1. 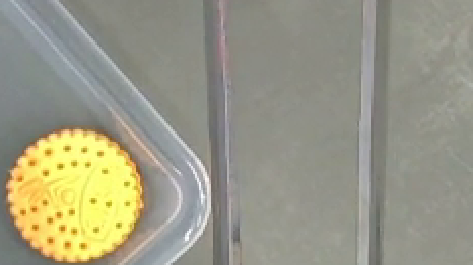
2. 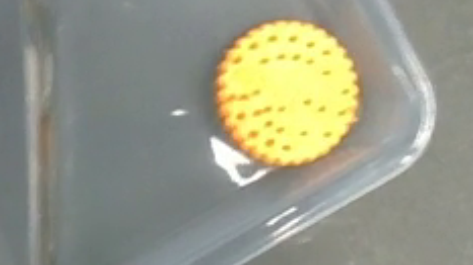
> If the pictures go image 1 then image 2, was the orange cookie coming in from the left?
yes
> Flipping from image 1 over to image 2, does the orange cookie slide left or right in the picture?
right
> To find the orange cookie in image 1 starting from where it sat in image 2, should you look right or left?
left
